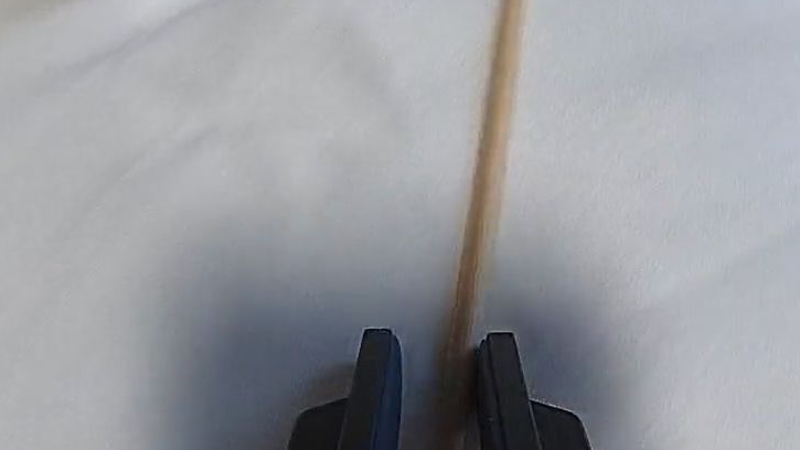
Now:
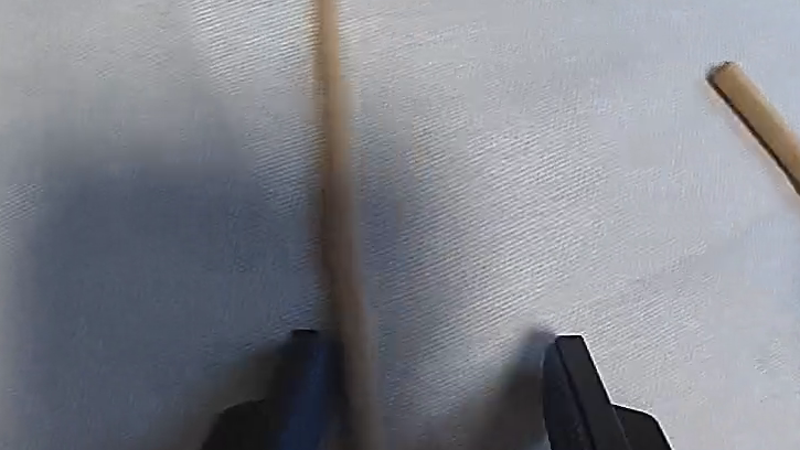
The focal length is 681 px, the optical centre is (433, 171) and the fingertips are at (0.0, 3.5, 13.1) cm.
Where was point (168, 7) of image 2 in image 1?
[342, 24]
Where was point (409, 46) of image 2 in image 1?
[551, 47]
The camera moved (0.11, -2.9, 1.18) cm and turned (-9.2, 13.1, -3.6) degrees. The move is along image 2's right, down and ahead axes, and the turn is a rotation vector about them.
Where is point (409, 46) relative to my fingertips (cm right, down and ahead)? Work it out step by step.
Same point in image 1: (551, 47)
Lens distortion: small
With the camera's turn undone = (551, 47) rotated by (9.2, -13.1, 3.6) degrees = (407, -65)
Disparity in y = -65 - 46 = -111 px
Pixels from centre = -65 - 171 = -236 px
Depth = (focal length * move down - pixels from centre * move ahead) / disparity = (681 * (-2.9) - (-236) * 1.18) / (-111) = (-1974.9 - (-278.48)) / (-111) = -1696.42 / (-111) = 15.3 cm
Right of the camera = (x - centre x) * depth / focal length = (409 - 433) * 15.3 / 681 = -0.5 cm
Down from the camera = (y - centre y) * depth / focal length = (46 - 171) * 15.3 / 681 = -2.8 cm
From the fingertips = (right, down, depth) - fingertips = (-0.5, -2.8, 15.3) - (0.0, 3.5, 13.1) = (-0.5, -6.3, 2.2) cm
Between the fingers? no
